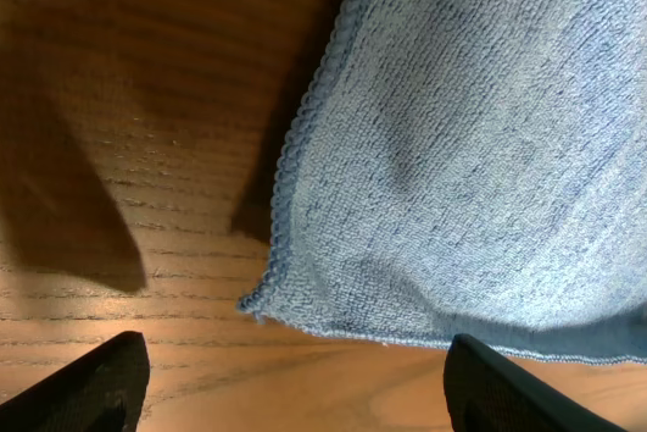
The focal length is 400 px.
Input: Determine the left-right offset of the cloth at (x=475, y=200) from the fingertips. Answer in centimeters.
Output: 6.3 centimetres right.
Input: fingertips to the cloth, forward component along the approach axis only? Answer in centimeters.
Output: 5.2 centimetres.
